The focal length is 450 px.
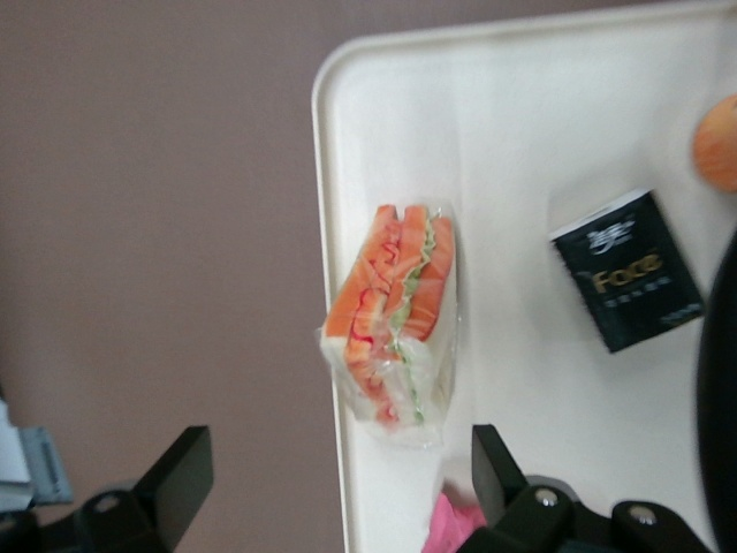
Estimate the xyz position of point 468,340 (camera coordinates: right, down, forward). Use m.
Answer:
(0.060, 0.040, 0.280)

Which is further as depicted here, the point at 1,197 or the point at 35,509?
the point at 35,509

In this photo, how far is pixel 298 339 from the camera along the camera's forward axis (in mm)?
304

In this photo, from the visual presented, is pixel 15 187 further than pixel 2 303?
No

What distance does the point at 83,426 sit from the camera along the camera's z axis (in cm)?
35.9

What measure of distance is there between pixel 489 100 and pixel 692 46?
102 mm

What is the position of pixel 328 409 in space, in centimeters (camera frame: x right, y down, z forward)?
(-3.2, 9.3, 31.2)

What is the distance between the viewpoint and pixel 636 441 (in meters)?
0.273

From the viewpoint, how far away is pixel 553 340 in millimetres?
270

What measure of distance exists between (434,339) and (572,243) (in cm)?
9.2

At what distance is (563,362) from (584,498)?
0.317 ft

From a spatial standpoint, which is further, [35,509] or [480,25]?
[35,509]

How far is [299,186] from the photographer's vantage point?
11.06 inches

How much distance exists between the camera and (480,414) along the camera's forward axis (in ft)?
0.951

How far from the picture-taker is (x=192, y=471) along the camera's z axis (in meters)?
0.124

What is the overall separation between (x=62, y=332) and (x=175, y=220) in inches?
5.51

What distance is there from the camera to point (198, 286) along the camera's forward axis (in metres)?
0.310
